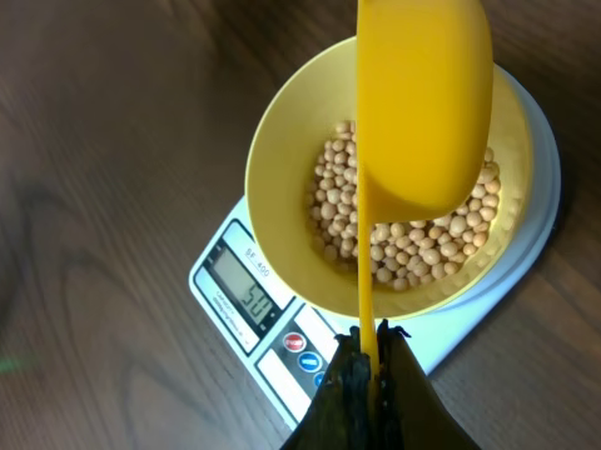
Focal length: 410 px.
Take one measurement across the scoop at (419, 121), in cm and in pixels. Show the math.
Physical size ≈ 3.3 cm
Edges: (357, 121), (488, 121)
Size in pixels = 488 − 357 = 131 px
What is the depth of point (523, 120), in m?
0.140
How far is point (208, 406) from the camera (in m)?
0.265
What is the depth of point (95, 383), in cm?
30.3
